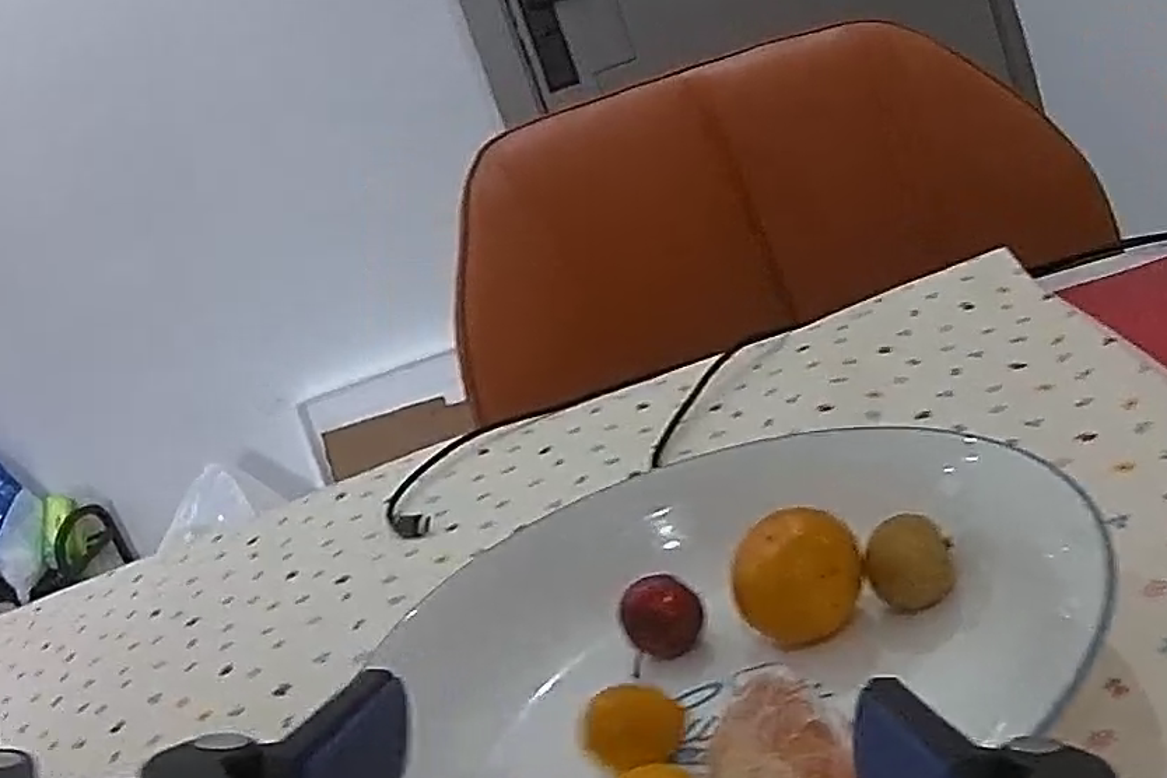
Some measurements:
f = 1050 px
| estimated width of the orange located at (794, 570) | 4 cm |
| dist the small red fruit located at (662, 614) to the orange located at (794, 570) | 4 cm |
